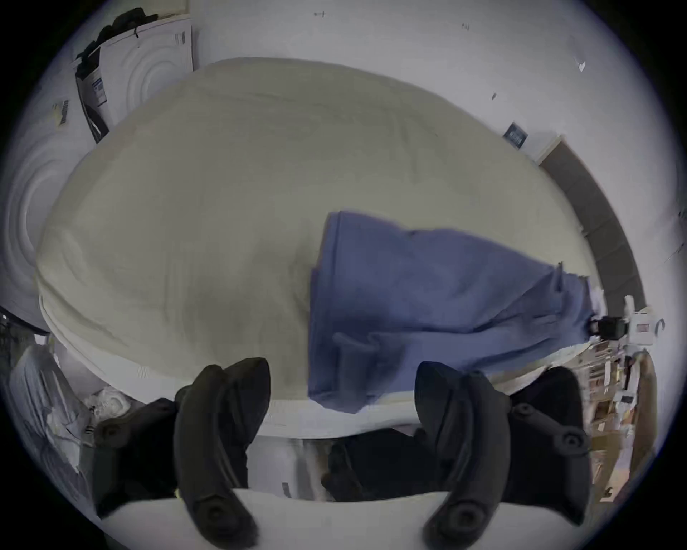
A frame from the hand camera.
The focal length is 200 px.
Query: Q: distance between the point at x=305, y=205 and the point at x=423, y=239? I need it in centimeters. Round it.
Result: 13 cm
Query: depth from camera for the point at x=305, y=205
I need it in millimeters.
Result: 193 mm
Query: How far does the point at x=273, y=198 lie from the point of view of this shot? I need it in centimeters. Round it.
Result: 19 cm
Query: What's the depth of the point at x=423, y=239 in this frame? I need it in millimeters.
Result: 212 mm
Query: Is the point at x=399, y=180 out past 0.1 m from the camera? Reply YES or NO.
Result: YES
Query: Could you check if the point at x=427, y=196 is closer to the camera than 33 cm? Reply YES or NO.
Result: YES
